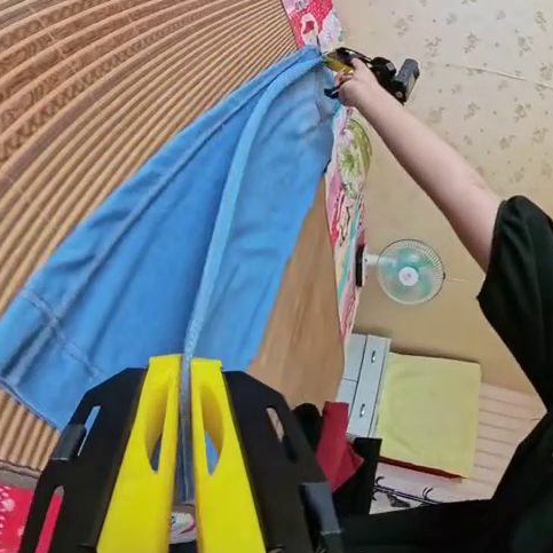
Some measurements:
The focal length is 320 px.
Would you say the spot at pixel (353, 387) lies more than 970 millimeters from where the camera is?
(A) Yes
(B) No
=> A
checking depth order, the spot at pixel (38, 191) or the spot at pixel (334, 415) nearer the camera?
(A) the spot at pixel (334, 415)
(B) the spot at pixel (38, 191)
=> B
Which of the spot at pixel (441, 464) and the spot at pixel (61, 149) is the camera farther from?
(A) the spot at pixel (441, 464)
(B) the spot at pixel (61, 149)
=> A
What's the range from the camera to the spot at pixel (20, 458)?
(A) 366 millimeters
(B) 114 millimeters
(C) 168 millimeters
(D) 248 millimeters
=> B
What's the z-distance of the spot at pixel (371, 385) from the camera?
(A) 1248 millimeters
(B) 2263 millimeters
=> B
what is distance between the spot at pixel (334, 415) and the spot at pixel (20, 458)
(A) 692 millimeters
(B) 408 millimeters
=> A
